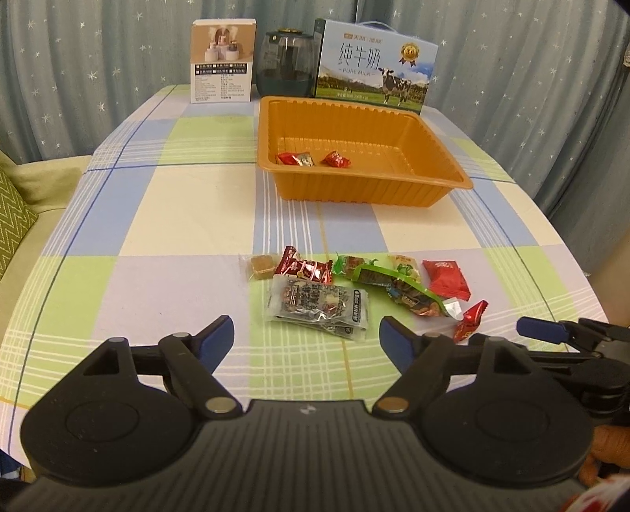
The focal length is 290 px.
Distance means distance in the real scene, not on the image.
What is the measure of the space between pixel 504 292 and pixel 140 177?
0.502 m

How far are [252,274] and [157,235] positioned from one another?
0.393 feet

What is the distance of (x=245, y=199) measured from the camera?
34.9cm

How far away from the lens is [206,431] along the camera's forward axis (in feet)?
0.163

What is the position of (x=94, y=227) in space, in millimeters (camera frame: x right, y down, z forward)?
(-255, -26, 285)

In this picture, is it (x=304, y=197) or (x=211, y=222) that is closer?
(x=211, y=222)

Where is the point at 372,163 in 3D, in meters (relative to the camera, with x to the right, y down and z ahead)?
(0.102, -0.134, 0.440)

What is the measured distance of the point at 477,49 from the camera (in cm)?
65.7

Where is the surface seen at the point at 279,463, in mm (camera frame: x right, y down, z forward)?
(-5, 39, 43)

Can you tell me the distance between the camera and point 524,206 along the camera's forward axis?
445mm

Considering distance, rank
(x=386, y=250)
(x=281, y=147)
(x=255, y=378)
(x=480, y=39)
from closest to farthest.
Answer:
(x=255, y=378) → (x=386, y=250) → (x=281, y=147) → (x=480, y=39)

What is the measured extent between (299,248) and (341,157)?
6.66 inches

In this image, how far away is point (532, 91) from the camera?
78.2cm

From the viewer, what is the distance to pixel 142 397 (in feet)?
0.183

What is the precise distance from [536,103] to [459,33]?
0.496 metres

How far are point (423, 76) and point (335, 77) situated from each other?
219 millimetres

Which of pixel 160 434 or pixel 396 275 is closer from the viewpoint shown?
pixel 160 434

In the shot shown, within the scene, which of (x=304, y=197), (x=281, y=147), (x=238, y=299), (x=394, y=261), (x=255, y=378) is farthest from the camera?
(x=281, y=147)

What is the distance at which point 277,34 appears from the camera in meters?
0.476

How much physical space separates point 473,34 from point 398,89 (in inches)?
17.09

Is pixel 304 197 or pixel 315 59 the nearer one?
pixel 304 197

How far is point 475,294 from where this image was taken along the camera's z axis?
290 mm

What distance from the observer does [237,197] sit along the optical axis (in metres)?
0.348
